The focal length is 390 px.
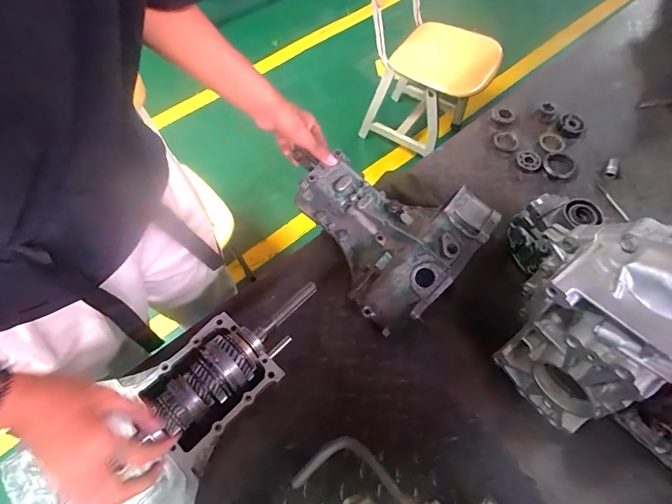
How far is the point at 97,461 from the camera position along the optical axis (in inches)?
14.59

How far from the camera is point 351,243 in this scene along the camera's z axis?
2.345 feet

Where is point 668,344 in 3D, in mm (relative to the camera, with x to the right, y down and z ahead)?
(328, 92, 381)

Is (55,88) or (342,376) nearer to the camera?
(55,88)

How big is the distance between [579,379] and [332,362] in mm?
366

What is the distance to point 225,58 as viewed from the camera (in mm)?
517

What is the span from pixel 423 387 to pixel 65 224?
1.863ft

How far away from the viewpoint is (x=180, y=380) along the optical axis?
519 mm

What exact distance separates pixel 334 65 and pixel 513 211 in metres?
1.71

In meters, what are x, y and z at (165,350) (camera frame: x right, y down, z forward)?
(-0.255, 0.147, 0.578)

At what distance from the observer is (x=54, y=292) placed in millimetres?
476

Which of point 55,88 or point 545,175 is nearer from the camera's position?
point 55,88

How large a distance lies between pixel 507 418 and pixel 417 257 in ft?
1.00

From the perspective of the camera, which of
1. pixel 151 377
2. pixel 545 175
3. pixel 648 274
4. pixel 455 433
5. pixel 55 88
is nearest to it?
pixel 55 88

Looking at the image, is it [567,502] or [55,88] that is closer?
[55,88]

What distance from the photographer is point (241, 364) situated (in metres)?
0.54

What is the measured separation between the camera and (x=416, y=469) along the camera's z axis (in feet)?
1.97

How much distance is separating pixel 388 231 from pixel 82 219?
0.43 metres

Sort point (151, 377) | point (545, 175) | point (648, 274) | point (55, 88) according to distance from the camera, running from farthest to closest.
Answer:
point (545, 175)
point (151, 377)
point (648, 274)
point (55, 88)

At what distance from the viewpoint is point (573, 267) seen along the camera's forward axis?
445 mm

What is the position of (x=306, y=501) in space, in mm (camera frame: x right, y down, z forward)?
(-43, 368, 572)

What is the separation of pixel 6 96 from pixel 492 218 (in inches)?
24.94

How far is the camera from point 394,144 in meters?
1.84
